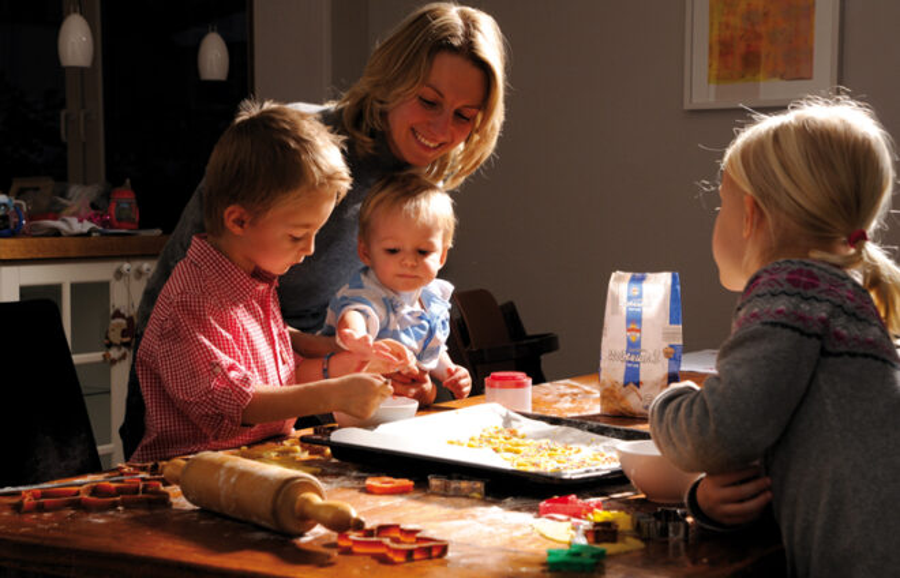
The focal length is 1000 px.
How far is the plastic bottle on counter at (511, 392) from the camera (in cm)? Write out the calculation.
Opposite edges: (484, 392), (532, 392)
Real size across the view: about 8.3 cm
Apparent size = 532 - 484 = 48 px
Depth = focal length * real size / apparent size = 1000 * 8.3 / 48 = 172.9 cm
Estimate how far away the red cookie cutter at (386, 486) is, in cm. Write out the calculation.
Opposite edges: (363, 485), (414, 485)
Real size across the view: about 6.2 cm
Apparent size = 414 - 363 = 51 px
Depth = focal length * real size / apparent size = 1000 * 6.2 / 51 = 121.6 cm
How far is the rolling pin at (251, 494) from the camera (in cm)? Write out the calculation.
Opposite edges: (162, 466), (365, 524)
Real size across the view: about 22.2 cm
Apparent size = sqrt((365 - 162)^2 + (524 - 466)^2) = 211 px
Depth = focal length * real size / apparent size = 1000 * 22.2 / 211 = 105.2 cm
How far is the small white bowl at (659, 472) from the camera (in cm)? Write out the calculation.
Opposite edges: (616, 446), (686, 494)
Real size across the view: about 10.1 cm
Apparent size = sqrt((686 - 616)^2 + (494 - 446)^2) = 85 px
Depth = focal length * real size / apparent size = 1000 * 10.1 / 85 = 118.8 cm
